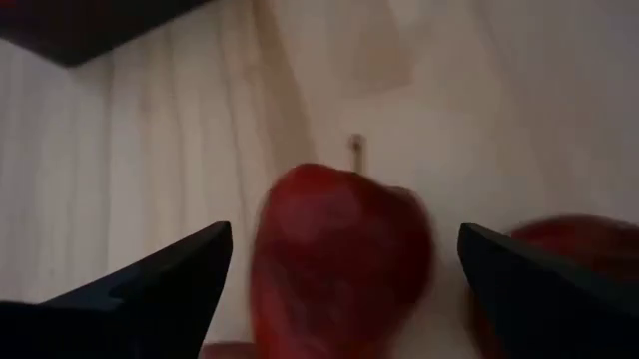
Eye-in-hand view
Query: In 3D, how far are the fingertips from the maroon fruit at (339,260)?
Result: About 0.8 cm from the maroon fruit at (339,260).
